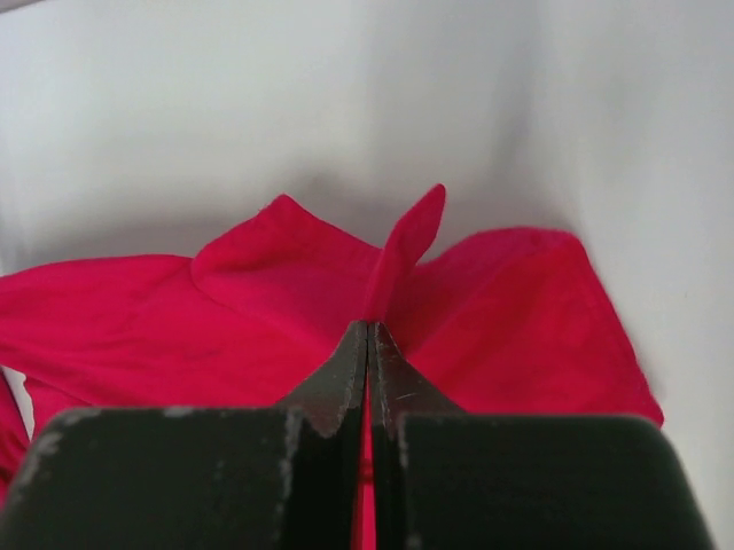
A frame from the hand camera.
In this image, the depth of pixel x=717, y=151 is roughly 21 centimeters.
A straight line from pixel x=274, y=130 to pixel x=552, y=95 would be 18 centimeters long.
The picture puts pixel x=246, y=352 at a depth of 35 centimeters.
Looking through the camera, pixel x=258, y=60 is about 30 centimeters away.
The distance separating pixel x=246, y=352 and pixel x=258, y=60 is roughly 21 centimeters.
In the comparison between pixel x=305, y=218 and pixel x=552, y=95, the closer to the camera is pixel x=552, y=95.
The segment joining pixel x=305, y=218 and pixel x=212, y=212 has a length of 9 centimeters.
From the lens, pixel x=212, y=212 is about 34 centimeters away.
